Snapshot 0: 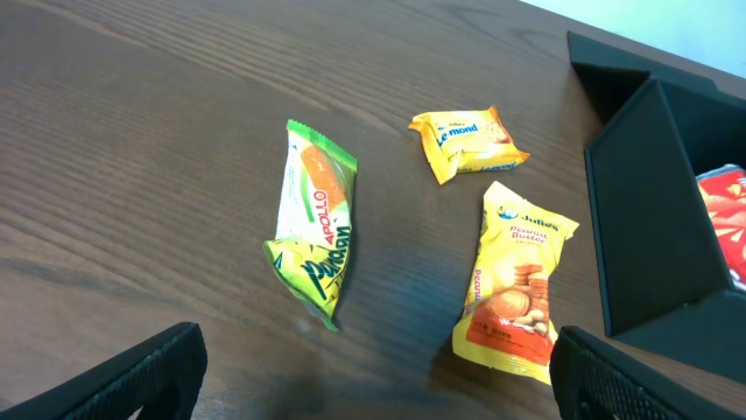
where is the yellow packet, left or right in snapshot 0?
Right
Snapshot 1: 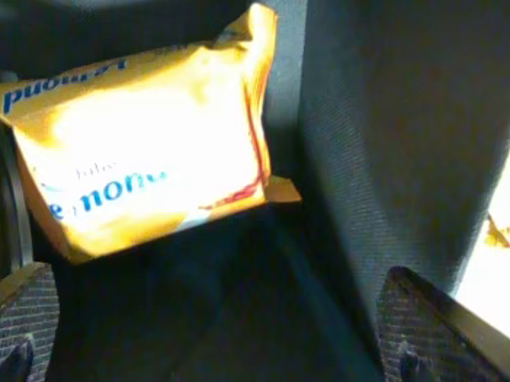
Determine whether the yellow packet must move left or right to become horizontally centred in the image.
Right
